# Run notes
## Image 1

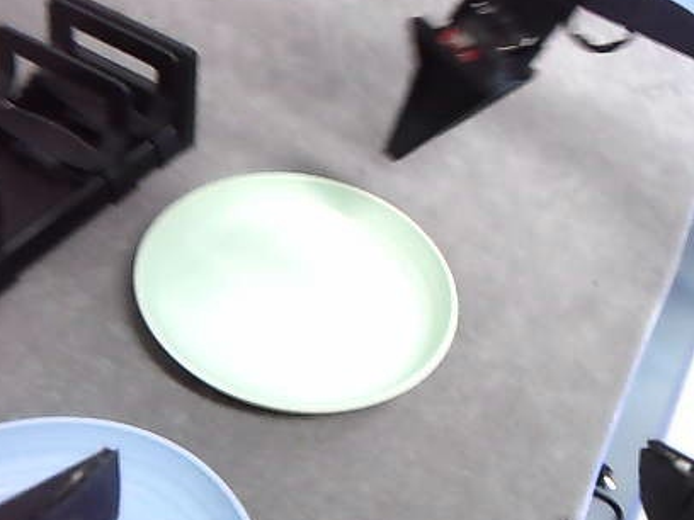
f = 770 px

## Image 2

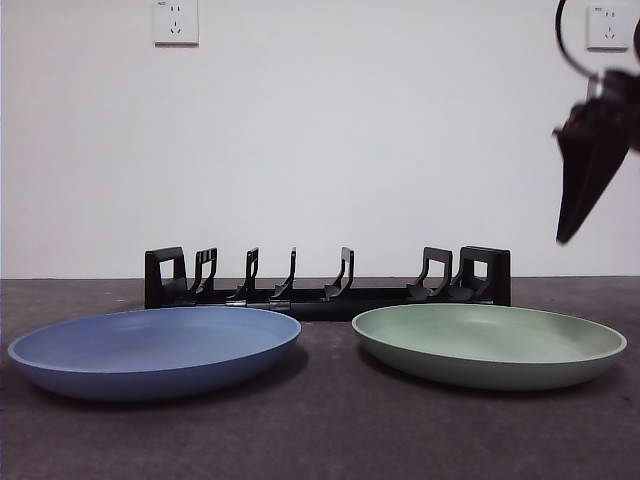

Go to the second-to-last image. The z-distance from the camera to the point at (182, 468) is 38.4 cm.
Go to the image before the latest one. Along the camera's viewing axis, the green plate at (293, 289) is 50.9 cm out.
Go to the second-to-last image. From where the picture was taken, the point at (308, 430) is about 43.6 cm away.
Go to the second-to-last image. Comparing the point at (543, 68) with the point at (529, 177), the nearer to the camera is the point at (529, 177).
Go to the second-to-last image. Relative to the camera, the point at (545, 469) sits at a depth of 44.5 cm.
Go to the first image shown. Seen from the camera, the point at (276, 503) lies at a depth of 40.2 cm.
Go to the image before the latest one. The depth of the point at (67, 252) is 49.8 cm.
